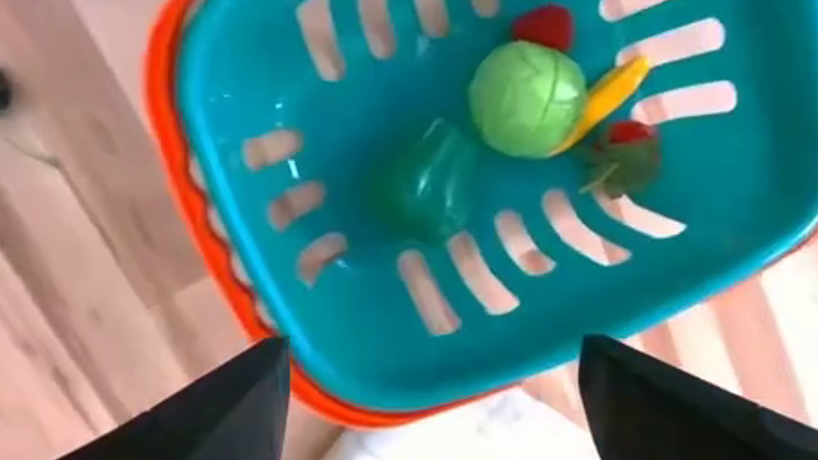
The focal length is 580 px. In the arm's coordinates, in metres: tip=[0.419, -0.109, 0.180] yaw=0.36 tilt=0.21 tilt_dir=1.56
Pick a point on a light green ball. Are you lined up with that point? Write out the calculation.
Light green ball: pixel (528, 95)
Spot straight below the gripper: (379, 236)
Offset right in the picture ≈ 0.060 m
Offset up in the picture ≈ 0.064 m
Picture right, in the arm's axes = (cos(yaw), sin(yaw)) = (cos(0.36), sin(0.36)) = (0.936, 0.352)
Picture up, in the arm's axes = (-sin(yaw), cos(yaw)) = (-0.352, 0.936)
Move = offset right × picture right + offset up × picture up = 0.060 × (0.936, 0.352) + 0.064 × (-0.352, 0.936) = (0.034, 0.081) m
New position = tip + move = (0.419, -0.109) + (0.034, 0.081) = (0.453, -0.028) m
Length of the move = √(0.034² + 0.081²) = 0.088 m
Lined up (within 0.02 m)? 0.088 ≥ 0.02, so no
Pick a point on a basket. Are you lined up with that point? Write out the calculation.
Basket: pixel (342, 117)
Spot straight below the gripper: (379, 236)
Offset right in the picture ≈ -0.018 m
Offset up in the picture ≈ 0.057 m
Picture right, in the arm's axes = (cos(yaw), sin(yaw)) = (cos(0.36), sin(0.36)) = (0.936, 0.352)
Picture up, in the arm's axes = (-sin(yaw), cos(yaw)) = (-0.352, 0.936)
Move = offset right × picture right + offset up × picture up = -0.018 × (0.936, 0.352) + 0.057 × (-0.352, 0.936) = (-0.037, 0.047) m
New position = tip + move = (0.419, -0.109) + (-0.037, 0.047) = (0.382, -0.062) m
Length of the move = √((-0.037)² + 0.047²) = 0.060 m
Lined up (within 0.02 m)? 0.060 ≥ 0.02, so no
